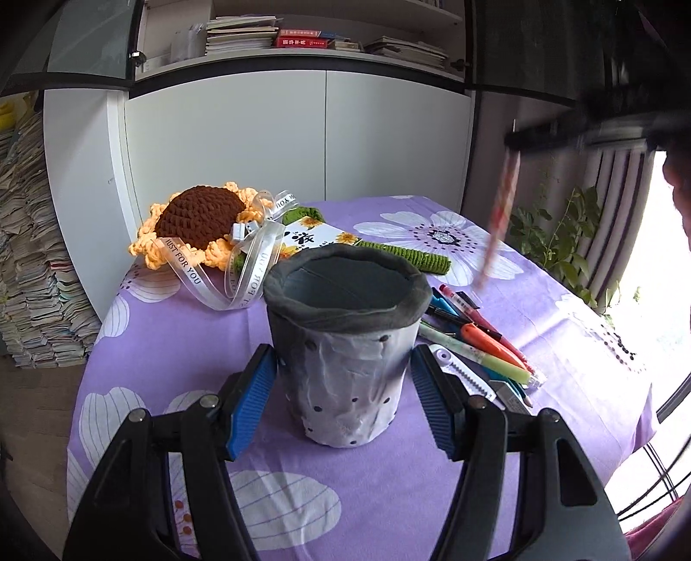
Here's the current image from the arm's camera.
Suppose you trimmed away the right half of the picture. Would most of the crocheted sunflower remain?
yes
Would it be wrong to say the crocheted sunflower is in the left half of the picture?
no
